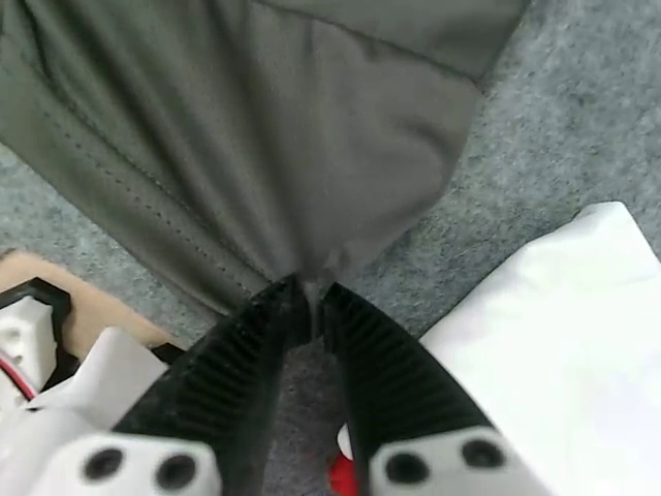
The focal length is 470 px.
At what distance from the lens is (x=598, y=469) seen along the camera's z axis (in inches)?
7.83

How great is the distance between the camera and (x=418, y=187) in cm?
17.5

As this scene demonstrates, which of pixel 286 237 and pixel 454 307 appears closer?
pixel 286 237

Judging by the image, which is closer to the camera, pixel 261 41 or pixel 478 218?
pixel 261 41

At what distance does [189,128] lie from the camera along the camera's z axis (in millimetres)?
158

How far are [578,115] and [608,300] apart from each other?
2.96 inches

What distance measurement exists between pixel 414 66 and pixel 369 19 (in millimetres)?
23

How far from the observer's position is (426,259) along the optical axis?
19.4cm

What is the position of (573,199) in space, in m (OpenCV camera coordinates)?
(0.103, -0.017, 0.195)

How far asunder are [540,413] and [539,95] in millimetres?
125

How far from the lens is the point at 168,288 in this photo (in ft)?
0.58

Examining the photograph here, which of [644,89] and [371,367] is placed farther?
[644,89]

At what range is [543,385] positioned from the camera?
189 millimetres

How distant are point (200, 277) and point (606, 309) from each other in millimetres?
162

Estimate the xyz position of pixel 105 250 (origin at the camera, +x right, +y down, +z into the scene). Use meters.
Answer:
(-0.080, 0.003, 0.171)

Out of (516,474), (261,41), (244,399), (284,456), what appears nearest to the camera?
(516,474)

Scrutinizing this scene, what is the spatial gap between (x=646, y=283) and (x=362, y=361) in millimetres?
153

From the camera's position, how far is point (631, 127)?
7.37 inches

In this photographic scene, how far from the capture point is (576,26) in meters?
0.17

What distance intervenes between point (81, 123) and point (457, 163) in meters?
0.13

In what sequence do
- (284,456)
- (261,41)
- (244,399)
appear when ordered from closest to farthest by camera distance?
1. (244,399)
2. (261,41)
3. (284,456)

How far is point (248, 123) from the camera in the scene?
0.530 ft

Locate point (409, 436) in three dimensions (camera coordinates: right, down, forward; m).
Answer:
(0.015, 0.034, 0.082)
